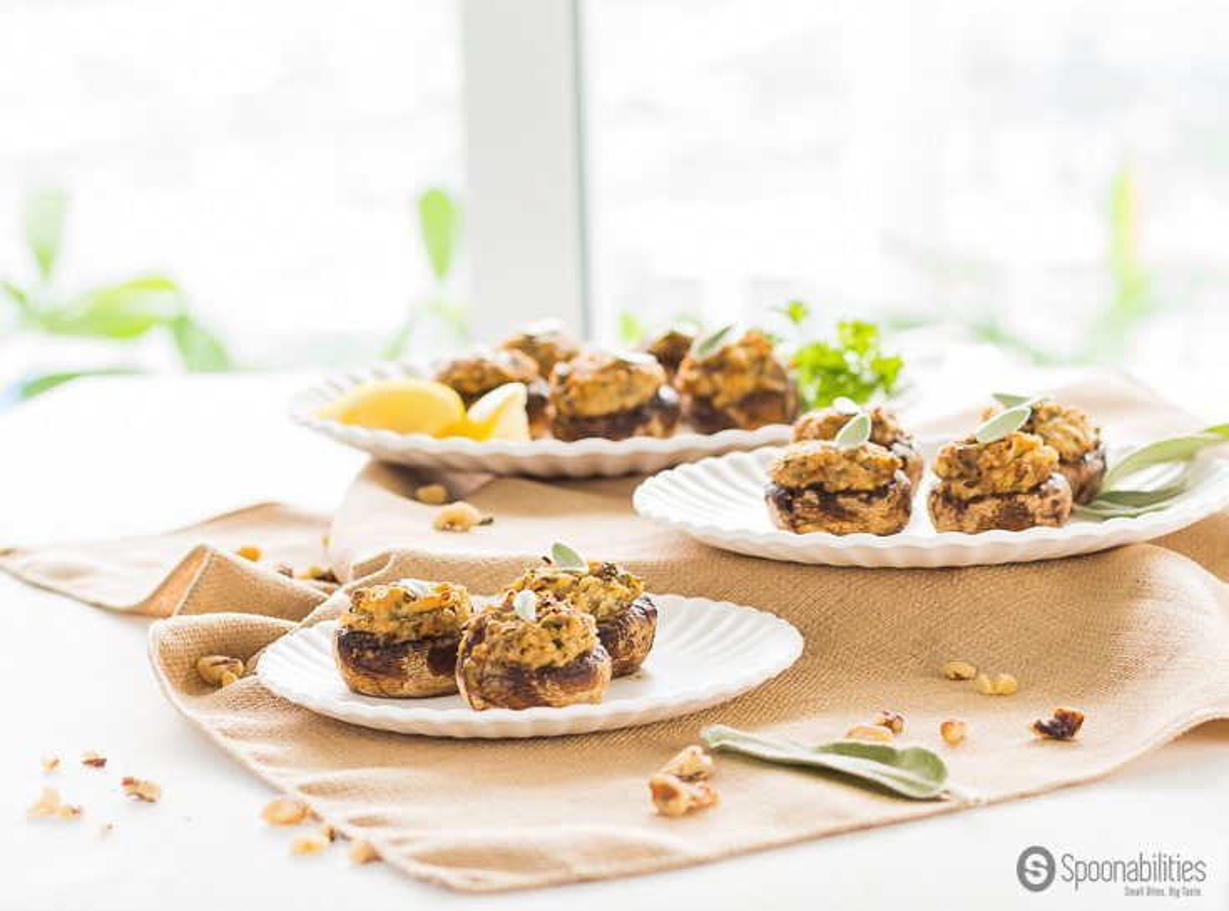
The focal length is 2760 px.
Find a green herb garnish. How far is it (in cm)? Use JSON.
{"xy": [843, 761], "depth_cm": 81.5}
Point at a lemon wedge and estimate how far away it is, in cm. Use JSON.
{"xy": [400, 407], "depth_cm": 119.8}
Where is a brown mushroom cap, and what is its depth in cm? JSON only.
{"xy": [841, 508], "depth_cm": 97.1}
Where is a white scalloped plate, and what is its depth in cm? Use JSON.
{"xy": [631, 701], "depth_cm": 83.5}
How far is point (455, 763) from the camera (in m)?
0.833
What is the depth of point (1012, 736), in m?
0.852
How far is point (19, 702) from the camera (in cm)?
92.0
